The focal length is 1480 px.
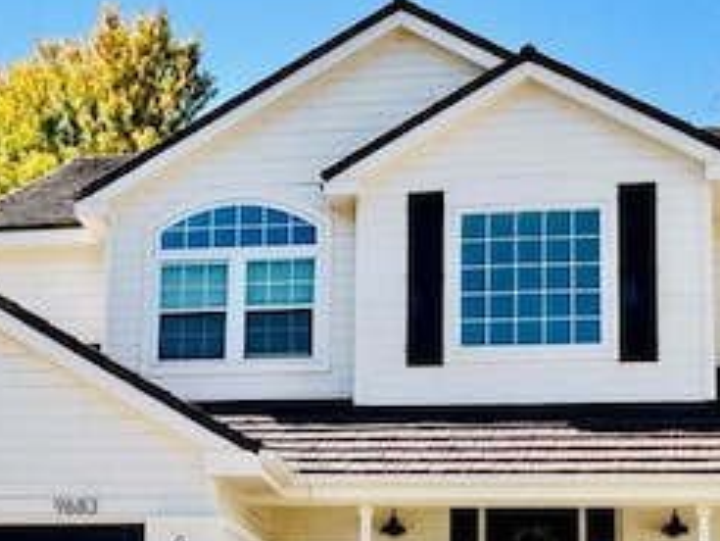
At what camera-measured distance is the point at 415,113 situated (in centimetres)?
1682

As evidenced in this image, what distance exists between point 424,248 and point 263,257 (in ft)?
6.27

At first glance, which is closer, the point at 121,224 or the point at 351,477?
the point at 351,477

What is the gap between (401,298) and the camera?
15.6 m

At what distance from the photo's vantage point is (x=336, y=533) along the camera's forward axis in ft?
49.8

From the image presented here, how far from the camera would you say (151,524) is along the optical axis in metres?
12.9

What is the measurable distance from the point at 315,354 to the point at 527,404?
7.83 ft

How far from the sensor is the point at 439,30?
16.9 metres

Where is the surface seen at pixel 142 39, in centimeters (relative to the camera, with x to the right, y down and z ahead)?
(-498, -525, 3425)

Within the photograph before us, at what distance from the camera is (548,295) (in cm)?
1541

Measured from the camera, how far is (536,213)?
15616mm

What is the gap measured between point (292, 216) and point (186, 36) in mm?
19189

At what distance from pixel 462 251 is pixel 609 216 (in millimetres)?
1545

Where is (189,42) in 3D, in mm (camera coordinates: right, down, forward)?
(-3957, -5249, 34690)

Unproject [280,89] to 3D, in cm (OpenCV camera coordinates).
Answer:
(-89, -201, 1677)

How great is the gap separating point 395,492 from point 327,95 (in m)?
5.21

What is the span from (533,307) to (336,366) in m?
2.19

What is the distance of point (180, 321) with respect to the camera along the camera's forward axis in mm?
16333

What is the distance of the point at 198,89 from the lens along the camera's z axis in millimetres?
34808

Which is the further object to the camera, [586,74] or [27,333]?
[586,74]
